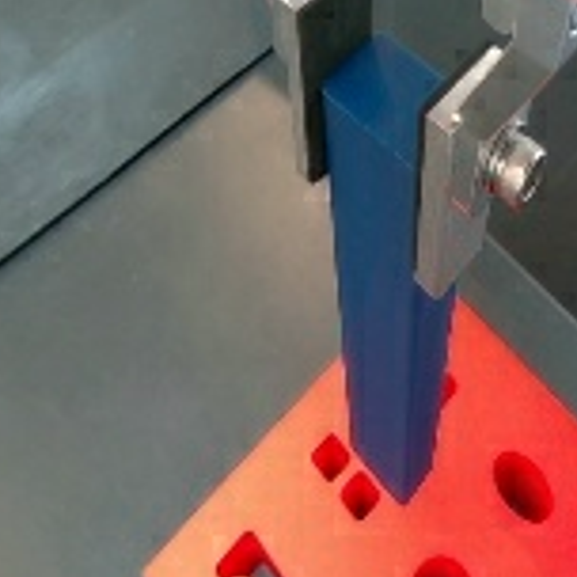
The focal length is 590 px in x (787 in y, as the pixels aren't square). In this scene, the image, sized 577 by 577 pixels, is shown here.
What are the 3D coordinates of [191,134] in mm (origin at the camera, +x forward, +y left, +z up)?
(545, 85, 102)

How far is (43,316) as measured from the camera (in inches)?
18.73

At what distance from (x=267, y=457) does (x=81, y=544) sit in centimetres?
13.8

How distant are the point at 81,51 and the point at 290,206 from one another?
0.202 m

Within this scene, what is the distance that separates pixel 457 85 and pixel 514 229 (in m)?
0.349

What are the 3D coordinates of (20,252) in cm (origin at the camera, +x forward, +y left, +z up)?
(50.7, 21.6, 2.1)

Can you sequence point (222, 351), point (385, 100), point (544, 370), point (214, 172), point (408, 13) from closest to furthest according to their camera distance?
1. point (385, 100)
2. point (544, 370)
3. point (222, 351)
4. point (408, 13)
5. point (214, 172)

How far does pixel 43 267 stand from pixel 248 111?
0.655 feet

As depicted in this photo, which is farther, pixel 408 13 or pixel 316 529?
pixel 408 13

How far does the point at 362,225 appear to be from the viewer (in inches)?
6.23

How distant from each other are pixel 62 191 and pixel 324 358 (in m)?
0.249

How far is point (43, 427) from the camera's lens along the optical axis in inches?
17.07

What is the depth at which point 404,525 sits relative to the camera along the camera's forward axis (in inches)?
12.63

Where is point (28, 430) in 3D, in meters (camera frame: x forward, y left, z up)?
(0.434, 0.182, -0.076)

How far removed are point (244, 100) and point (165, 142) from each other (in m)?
0.077

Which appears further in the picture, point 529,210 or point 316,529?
point 529,210

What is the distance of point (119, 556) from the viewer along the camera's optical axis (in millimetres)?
386

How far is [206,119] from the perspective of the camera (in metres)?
0.551

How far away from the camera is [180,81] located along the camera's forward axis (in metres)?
0.550

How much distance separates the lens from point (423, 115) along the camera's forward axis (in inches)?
4.62

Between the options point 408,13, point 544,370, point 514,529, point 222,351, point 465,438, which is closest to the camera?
point 514,529

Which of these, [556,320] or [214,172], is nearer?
[556,320]

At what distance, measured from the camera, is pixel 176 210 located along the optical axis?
19.99 inches
